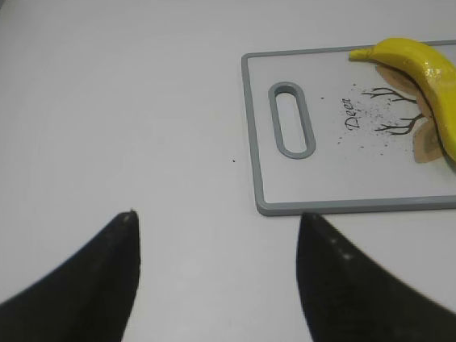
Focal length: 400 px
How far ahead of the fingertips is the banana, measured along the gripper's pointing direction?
30.5 cm

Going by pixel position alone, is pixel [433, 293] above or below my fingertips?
below

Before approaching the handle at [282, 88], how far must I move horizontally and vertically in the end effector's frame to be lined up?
right: 7.9 cm / down: 3.7 cm

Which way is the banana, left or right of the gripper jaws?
right

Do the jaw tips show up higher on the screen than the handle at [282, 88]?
no

